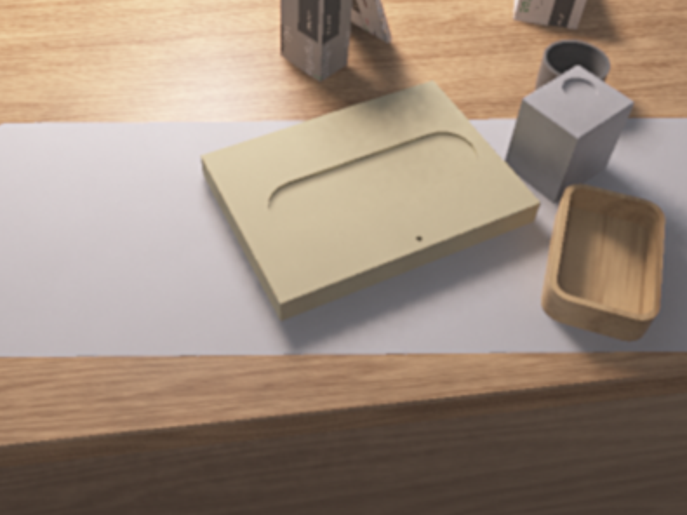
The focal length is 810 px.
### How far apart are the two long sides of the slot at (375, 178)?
approx. 4.9 cm

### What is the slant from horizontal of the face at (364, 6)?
approx. 67°

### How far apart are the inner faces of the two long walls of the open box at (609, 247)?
approx. 6.2 cm

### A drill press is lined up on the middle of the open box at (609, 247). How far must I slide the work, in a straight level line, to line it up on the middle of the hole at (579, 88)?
approx. 11.5 cm

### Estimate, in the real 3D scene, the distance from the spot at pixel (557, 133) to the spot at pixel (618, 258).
approx. 10.0 cm

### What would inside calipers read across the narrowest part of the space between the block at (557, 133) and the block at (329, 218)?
approx. 1.3 cm

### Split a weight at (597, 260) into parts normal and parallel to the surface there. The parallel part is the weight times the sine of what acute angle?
approx. 0°

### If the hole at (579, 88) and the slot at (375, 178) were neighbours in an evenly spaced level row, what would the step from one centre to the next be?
approx. 15.9 cm

